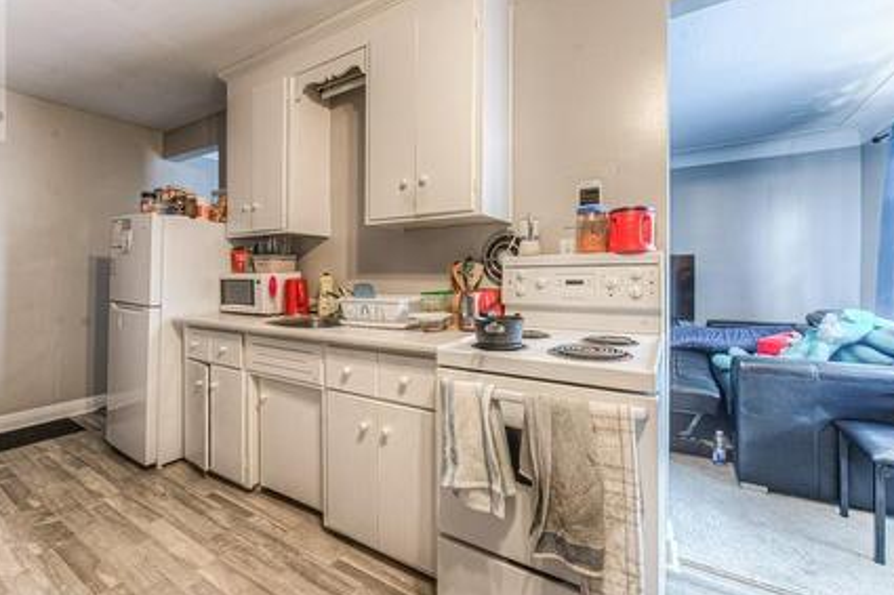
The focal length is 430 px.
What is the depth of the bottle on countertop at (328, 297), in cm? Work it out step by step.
Endpoints: (330, 272), (327, 316)
Real size ≈ 24.1 cm
Size in the image = √((330 - 327)² + (316 - 272)²) = 44 px
Distance = focal length · real size / size in the image = 430 · 24.1 / 44 = 235.5 cm
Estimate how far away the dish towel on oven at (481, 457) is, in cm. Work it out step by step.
Endpoints: (477, 381), (478, 512)
Real size ≈ 35.9 cm
Size in the image = √((478 - 477)² + (512 - 381)²) = 131 px
Distance = focal length · real size / size in the image = 430 · 35.9 / 131 = 117.8 cm
